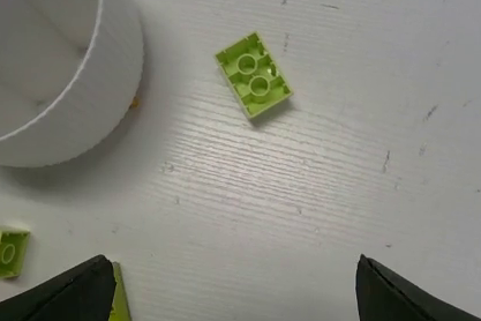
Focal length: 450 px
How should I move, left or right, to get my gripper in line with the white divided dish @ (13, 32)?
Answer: left
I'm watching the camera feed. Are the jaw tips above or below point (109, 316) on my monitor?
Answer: above
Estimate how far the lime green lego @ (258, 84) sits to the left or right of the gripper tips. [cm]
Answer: right 0.9 cm
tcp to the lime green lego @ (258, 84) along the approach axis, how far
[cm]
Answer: 16.5 cm
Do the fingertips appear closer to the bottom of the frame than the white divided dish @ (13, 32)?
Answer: yes
